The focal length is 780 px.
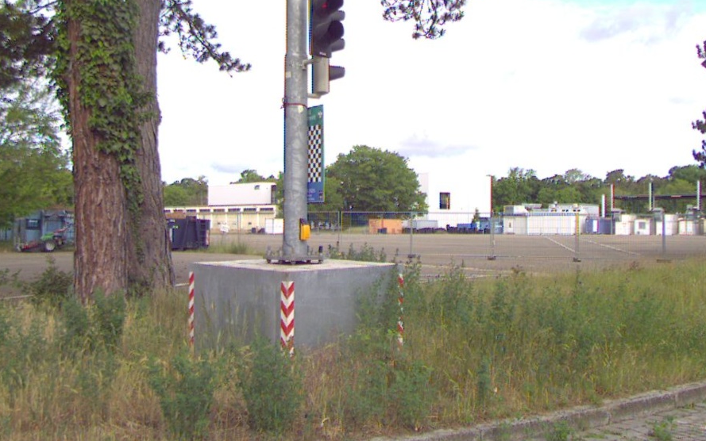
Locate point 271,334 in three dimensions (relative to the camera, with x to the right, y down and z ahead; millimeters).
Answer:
(-664, 886, 6320)

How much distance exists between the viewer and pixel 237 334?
21.0 feet

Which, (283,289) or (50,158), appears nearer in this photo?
(283,289)

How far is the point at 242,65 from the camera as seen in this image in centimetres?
1666

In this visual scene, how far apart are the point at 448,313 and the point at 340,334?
2339 mm

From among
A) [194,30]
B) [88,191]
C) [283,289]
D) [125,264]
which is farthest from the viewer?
[194,30]

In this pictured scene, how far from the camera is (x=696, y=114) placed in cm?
4046

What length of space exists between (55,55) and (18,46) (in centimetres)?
766

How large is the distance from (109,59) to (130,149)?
1.67 m

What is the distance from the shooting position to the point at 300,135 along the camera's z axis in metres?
7.12

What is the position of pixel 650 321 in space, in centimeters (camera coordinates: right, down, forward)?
(313, 103, 854)

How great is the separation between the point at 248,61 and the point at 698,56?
108 ft

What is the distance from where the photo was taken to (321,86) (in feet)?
23.9

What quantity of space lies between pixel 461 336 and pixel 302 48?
2.91 m

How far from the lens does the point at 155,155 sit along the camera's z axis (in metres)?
10.7

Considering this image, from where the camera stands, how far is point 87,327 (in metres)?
6.62

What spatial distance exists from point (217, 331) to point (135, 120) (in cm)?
459

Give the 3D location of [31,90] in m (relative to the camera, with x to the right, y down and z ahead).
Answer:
(-12.66, -4.90, 29.82)

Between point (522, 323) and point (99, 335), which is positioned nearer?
point (99, 335)

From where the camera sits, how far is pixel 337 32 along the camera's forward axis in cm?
701

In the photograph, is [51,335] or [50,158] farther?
[50,158]

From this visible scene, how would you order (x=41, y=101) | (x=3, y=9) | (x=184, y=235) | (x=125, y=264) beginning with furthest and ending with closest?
1. (x=184, y=235)
2. (x=41, y=101)
3. (x=3, y=9)
4. (x=125, y=264)

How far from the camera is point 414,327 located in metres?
8.02
